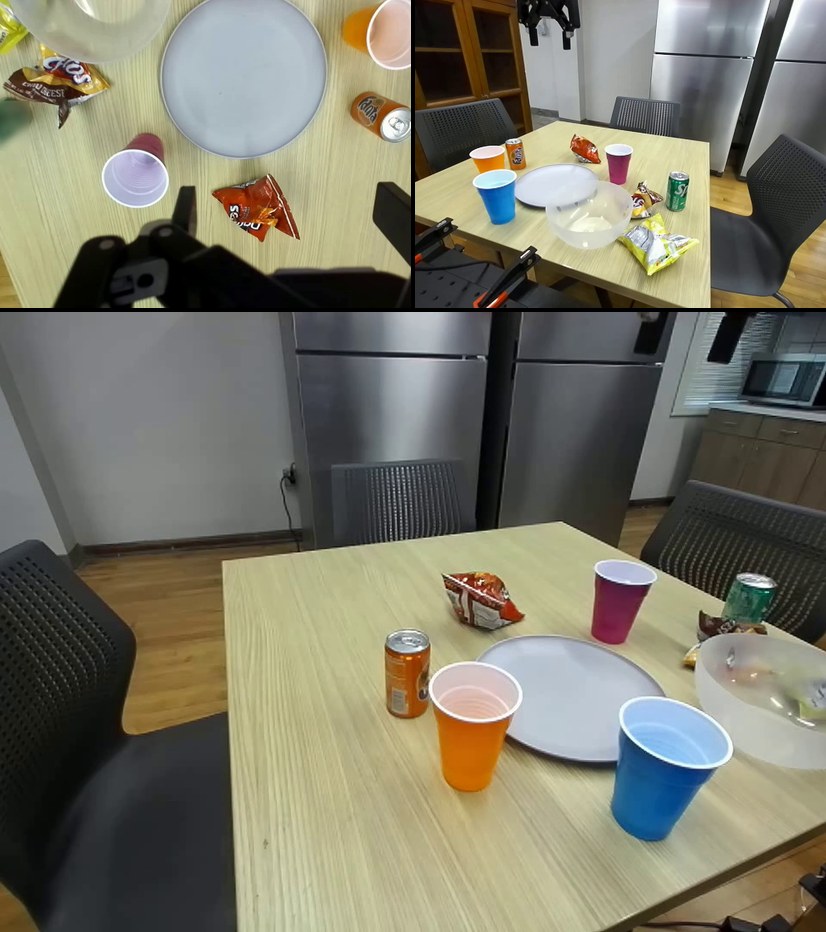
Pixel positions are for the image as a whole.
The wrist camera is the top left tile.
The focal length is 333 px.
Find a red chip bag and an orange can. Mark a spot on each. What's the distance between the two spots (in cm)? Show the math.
Red chip bag: at (252, 209), depth: about 58.1 cm
Orange can: at (384, 117), depth: about 47.6 cm
Offset in the image plane: about 23.1 cm
Depth offset = 58.1 - 47.6 = 10.5 cm
Total distance = sqrt(offset in the image plane^2 + depth offset^2) = sqrt(23.1^2 + 10.5^2) = 25.4 cm
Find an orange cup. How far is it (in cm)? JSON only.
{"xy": [384, 34], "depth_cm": 50.3}
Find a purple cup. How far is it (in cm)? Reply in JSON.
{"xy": [136, 171], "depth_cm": 54.4}
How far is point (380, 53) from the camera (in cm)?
48.3
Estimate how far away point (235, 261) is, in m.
0.093
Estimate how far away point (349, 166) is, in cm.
61.2
